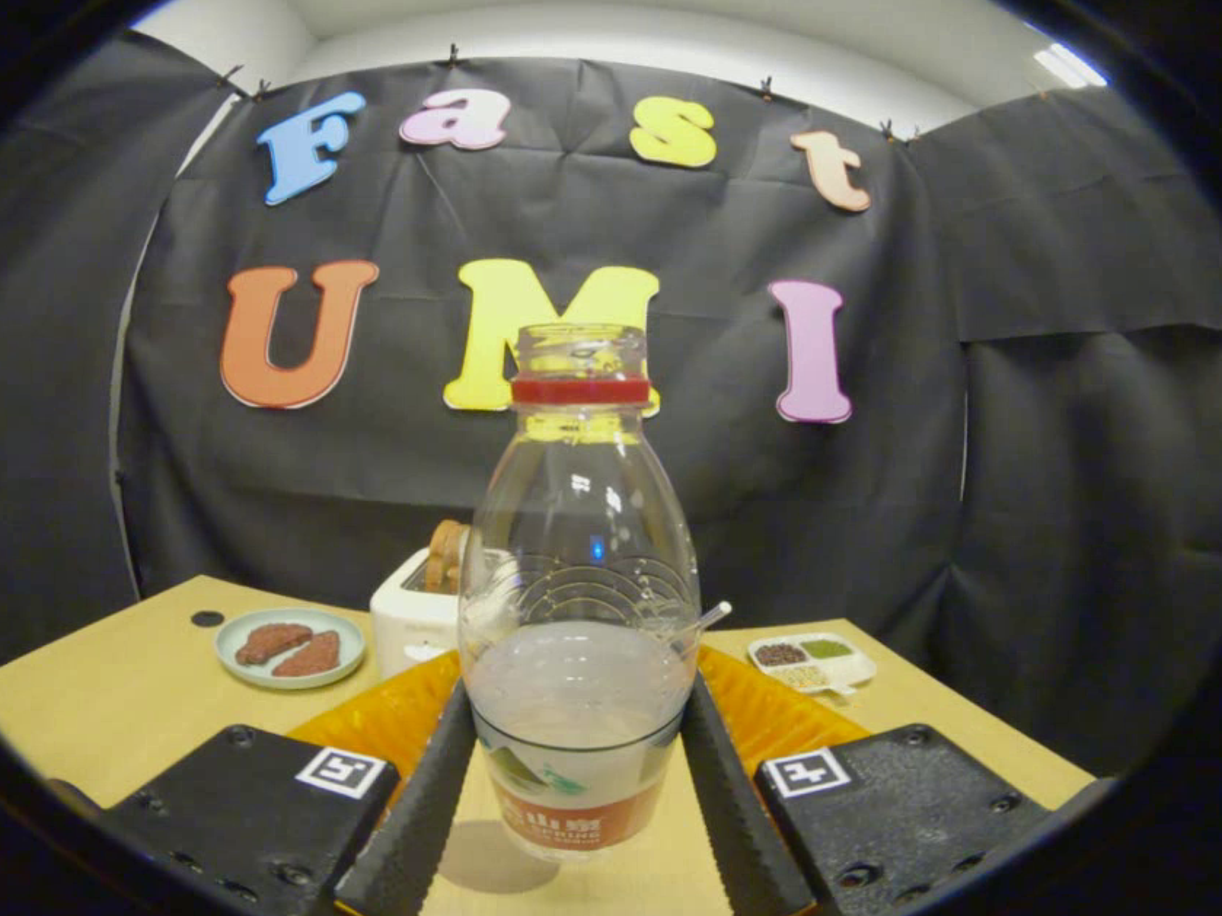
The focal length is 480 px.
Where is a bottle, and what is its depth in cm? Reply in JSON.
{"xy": [576, 583], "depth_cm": 9.2}
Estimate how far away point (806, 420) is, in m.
0.761
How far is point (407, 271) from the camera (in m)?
0.710
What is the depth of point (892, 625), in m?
0.813
